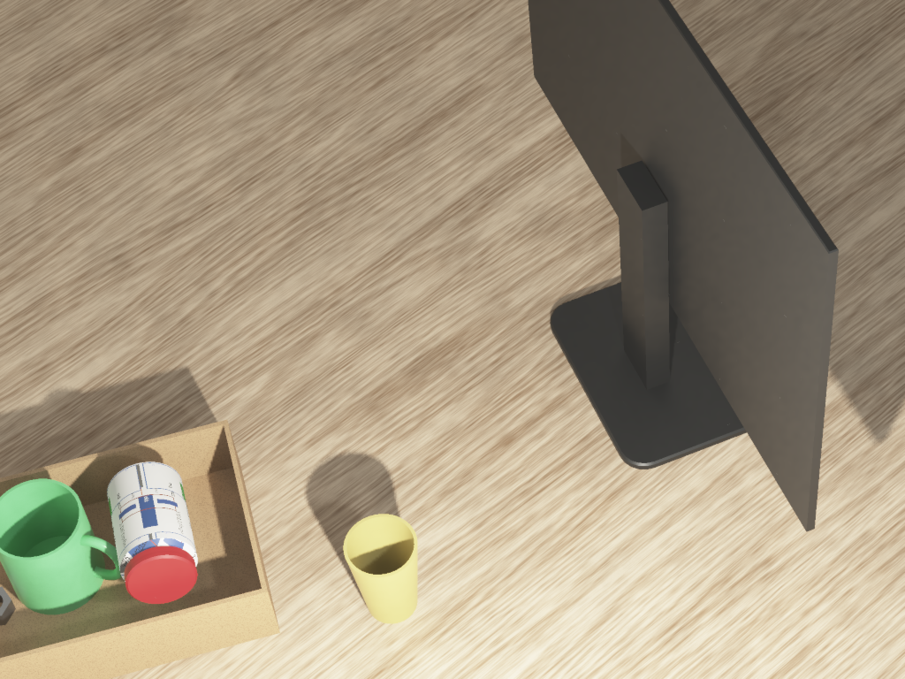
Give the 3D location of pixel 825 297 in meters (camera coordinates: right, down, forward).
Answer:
(0.279, -0.031, 1.595)

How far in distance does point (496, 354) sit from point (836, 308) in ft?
1.14

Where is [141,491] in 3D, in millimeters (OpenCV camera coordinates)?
(-286, 140, 1966)

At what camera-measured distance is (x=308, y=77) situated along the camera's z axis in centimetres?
242.9

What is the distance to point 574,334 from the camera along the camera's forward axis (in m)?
2.16

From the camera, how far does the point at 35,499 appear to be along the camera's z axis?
2.02m

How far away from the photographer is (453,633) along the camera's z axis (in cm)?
197.3

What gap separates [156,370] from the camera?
2.19 m

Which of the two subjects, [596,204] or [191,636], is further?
[596,204]

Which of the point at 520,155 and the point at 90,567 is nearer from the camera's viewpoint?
the point at 90,567

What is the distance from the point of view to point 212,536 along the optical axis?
2.06 m

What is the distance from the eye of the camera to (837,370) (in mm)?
2115

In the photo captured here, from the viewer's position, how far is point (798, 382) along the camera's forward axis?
172.7 cm

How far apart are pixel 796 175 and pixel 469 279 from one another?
0.37 m

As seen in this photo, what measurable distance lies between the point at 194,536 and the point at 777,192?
0.73 metres

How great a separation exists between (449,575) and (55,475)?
390mm

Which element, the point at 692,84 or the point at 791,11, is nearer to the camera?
the point at 692,84
